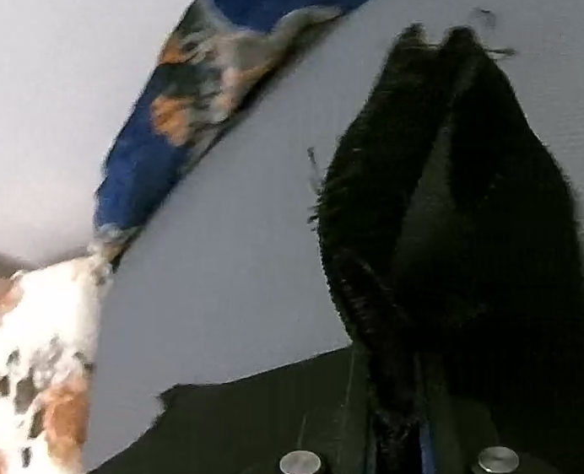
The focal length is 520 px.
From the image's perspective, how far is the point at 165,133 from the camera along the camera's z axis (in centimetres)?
66.4

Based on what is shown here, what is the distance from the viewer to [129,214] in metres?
0.820

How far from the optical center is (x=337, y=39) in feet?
1.597

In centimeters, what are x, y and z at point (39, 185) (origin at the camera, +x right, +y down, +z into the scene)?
(-52.0, -9.8, 96.6)

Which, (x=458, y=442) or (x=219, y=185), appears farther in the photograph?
(x=219, y=185)

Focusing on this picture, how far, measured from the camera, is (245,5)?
49.9cm

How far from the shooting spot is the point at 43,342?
924 mm

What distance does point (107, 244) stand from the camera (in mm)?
899

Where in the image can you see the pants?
(446,193)

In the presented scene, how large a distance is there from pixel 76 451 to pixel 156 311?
374 millimetres

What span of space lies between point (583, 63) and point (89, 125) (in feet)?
2.526

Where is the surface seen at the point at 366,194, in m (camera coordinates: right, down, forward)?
(0.015, -0.009, 0.105)

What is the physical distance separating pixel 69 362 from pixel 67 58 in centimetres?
51.9

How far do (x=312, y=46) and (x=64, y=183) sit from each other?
646 millimetres

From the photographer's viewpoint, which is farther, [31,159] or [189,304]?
[31,159]

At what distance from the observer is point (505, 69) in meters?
0.278

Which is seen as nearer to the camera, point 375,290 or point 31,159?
point 375,290

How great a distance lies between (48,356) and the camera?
0.900 metres
